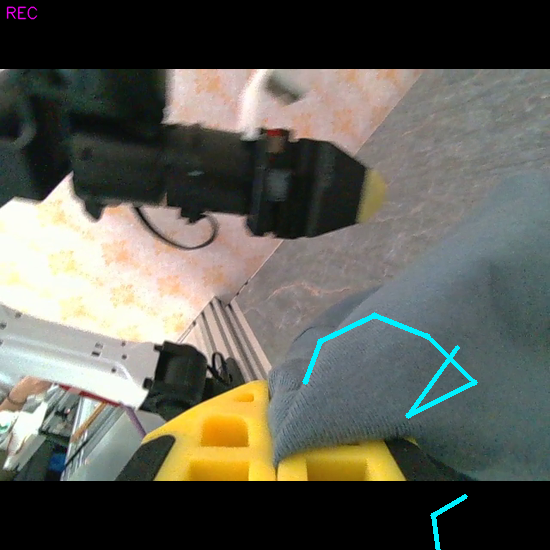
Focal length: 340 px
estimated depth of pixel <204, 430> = 69mm
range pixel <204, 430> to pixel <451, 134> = 542mm
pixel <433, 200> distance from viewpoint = 435mm
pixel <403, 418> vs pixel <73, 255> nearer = pixel <403, 418>
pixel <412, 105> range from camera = 598mm
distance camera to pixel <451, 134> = 481mm
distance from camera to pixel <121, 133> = 187mm
